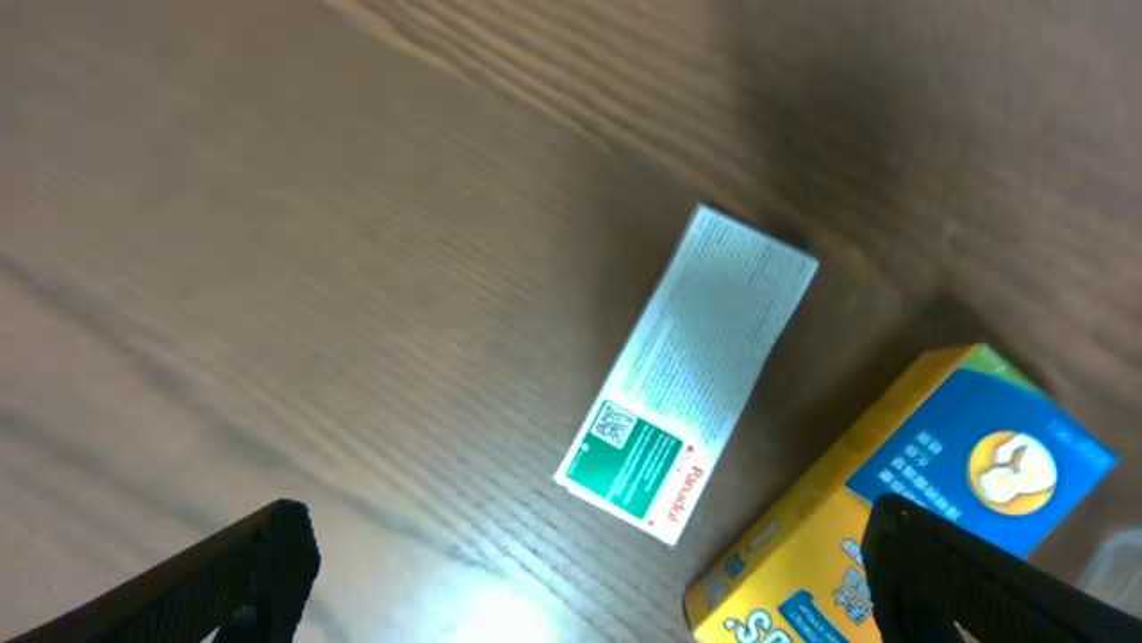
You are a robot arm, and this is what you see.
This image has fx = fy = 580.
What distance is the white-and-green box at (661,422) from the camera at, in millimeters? I'd estimate 217 mm.
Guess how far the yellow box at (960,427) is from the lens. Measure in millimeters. It's about 192 mm away.
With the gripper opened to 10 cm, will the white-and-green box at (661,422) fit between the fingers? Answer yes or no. Yes.
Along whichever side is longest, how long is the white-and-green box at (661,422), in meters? It's about 0.119 m long.
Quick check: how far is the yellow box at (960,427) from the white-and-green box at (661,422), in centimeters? That's roughly 10.0 cm.
